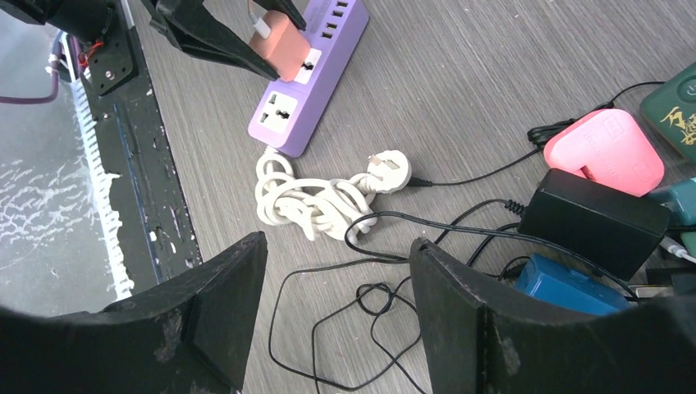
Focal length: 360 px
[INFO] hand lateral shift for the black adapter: right 0.158 m
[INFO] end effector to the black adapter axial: 0.042 m
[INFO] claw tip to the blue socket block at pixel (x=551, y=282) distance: 0.144 m
